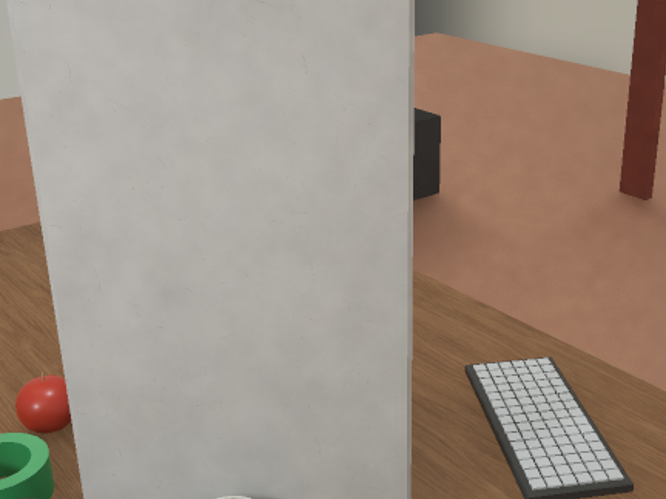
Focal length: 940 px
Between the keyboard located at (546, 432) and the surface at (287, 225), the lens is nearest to the surface at (287, 225).
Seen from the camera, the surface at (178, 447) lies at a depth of 97.1cm.
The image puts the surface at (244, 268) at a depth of 89.2cm.
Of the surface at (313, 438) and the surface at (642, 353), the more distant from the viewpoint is the surface at (642, 353).
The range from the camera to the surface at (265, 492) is 99.4cm.
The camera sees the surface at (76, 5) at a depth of 79.8cm.
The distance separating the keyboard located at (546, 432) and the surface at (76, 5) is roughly 74.4cm.
